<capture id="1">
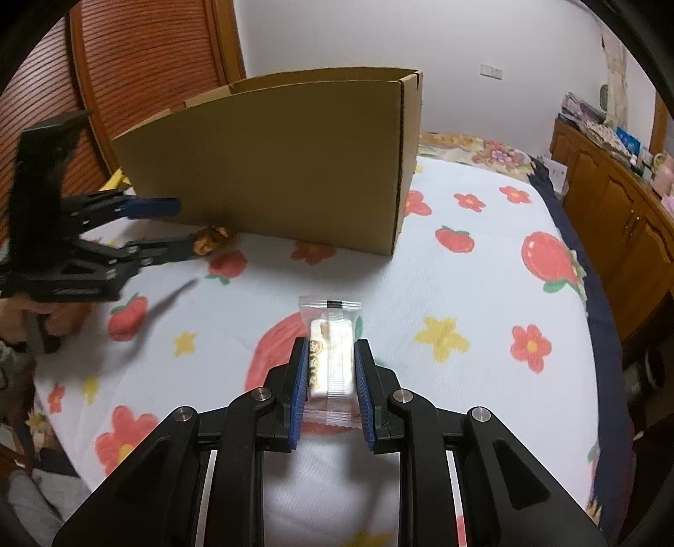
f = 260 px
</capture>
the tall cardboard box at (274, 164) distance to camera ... 6.1 in.
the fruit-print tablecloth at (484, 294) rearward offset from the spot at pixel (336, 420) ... 2.1 in.
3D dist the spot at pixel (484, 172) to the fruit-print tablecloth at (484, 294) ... 8.5 in.
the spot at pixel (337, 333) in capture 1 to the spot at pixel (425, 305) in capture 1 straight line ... 2.8 in.
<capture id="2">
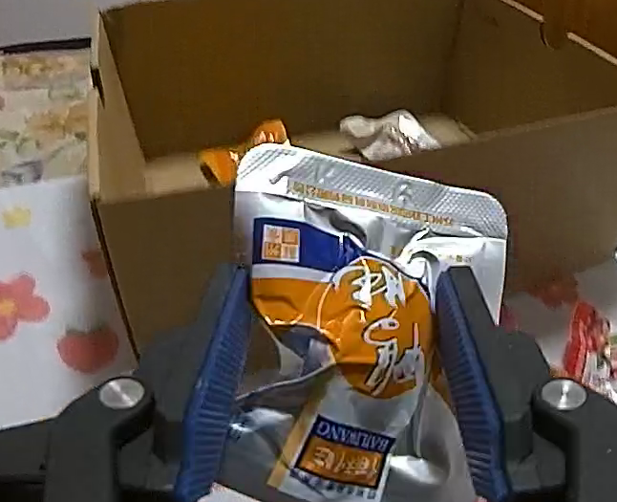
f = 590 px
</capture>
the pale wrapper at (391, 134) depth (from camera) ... 17.1 in.
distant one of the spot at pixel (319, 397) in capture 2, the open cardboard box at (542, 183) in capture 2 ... The open cardboard box at (542, 183) in capture 2.
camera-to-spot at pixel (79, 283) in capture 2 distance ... 13.4 in.
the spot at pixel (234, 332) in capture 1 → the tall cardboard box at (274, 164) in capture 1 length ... 4.4 in.
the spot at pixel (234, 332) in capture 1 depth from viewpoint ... 6.1 in.
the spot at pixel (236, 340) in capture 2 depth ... 4.0 in.
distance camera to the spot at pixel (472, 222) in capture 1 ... 8.1 in.
